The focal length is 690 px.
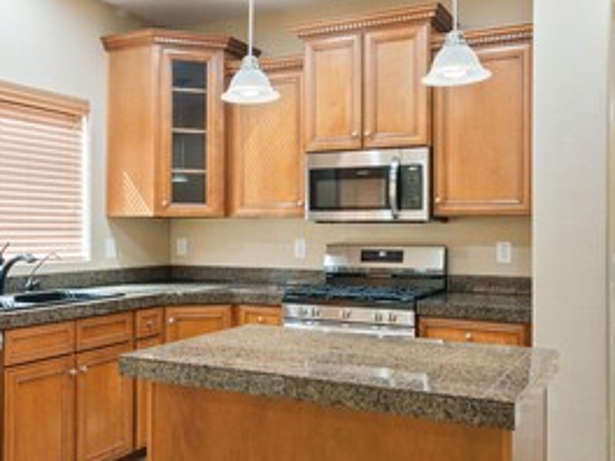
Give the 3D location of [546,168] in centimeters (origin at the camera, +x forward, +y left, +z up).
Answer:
(322, -108, 28)

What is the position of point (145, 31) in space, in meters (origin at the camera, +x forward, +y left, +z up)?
(4.40, 1.05, 1.28)

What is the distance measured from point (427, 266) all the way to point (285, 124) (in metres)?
1.26

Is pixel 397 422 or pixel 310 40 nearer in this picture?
pixel 397 422

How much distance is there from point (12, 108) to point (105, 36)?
86cm

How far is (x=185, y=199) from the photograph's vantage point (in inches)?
177

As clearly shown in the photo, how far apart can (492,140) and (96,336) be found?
235cm

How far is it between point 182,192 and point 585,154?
2.46 meters

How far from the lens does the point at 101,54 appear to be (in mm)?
4433

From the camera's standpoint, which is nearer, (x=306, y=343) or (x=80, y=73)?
(x=306, y=343)

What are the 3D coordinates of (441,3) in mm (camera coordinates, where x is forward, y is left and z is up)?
(4255, -809, 1389)

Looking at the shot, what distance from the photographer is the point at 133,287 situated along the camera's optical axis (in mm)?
4386

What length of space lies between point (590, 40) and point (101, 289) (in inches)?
120

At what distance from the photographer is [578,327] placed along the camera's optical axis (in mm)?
3169

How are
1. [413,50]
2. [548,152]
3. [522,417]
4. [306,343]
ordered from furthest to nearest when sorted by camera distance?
[413,50] → [548,152] → [306,343] → [522,417]

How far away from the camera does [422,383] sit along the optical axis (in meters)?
1.70

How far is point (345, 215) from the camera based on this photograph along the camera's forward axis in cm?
413

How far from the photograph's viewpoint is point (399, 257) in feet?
14.1

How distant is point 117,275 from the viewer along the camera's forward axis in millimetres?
4550

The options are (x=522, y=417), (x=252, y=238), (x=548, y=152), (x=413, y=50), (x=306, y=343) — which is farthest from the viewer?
(x=252, y=238)

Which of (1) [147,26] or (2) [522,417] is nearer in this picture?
(2) [522,417]

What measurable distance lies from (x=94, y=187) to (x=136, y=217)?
1.24 feet

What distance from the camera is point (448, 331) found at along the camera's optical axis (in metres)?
3.60
